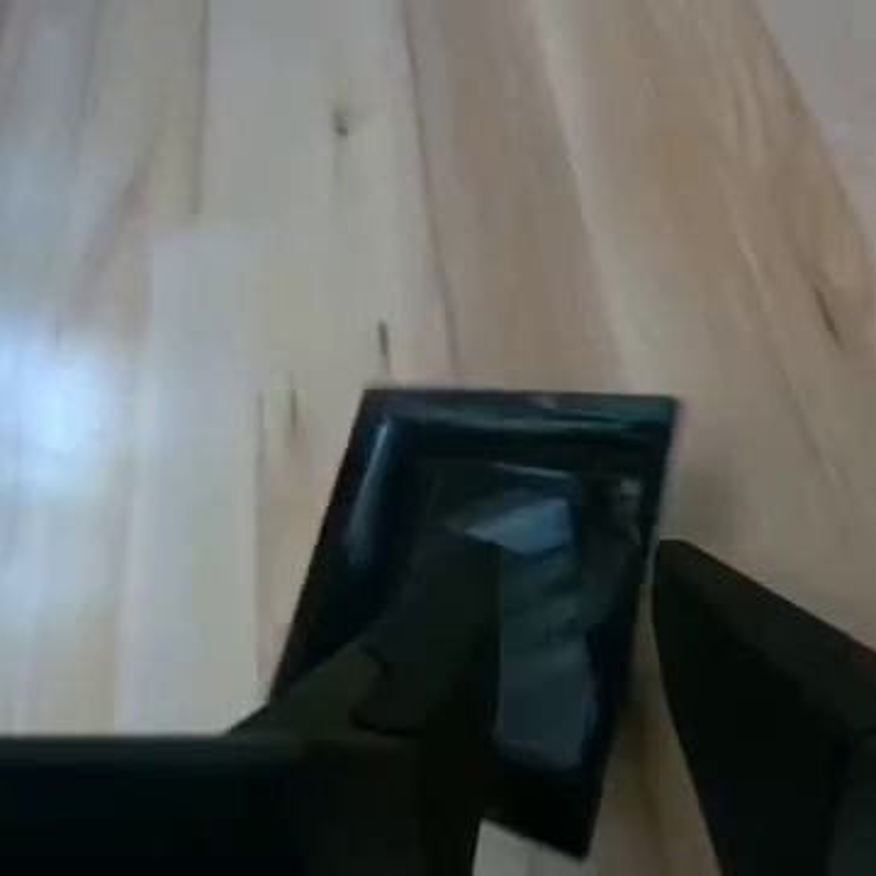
Depth aside, aligning with the glossy black mini plate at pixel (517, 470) needs a move of 0.01 m to the left and 0.01 m up.
The approach-axis offset between the TCP and the glossy black mini plate is 0.02 m.
